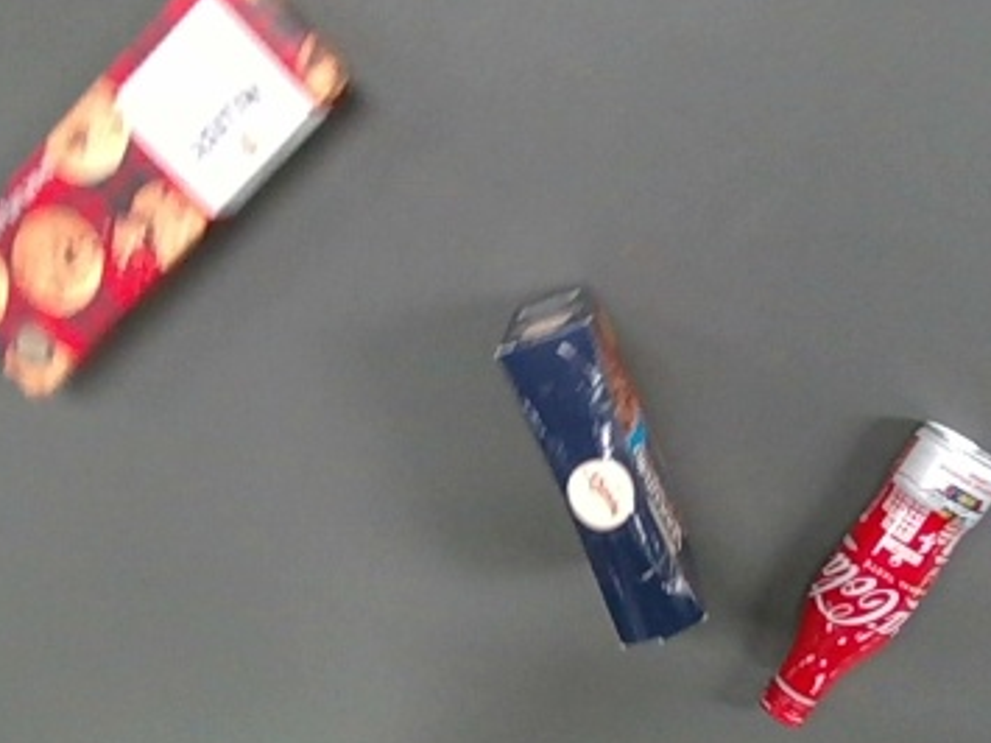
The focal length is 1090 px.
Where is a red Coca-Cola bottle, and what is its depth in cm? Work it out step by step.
Position in the image: (883, 571)
Opposite edges: (833, 551), (915, 610)
Size in the image = √((915 - 833)² + (610 - 551)²) = 101 px
Actual size ≈ 4.7 cm
Depth = focal length × actual size / size in the image = 1090 × 4.7 / 101 = 50.7 cm
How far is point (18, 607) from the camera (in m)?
0.60
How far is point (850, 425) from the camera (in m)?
0.54
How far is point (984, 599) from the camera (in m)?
0.57
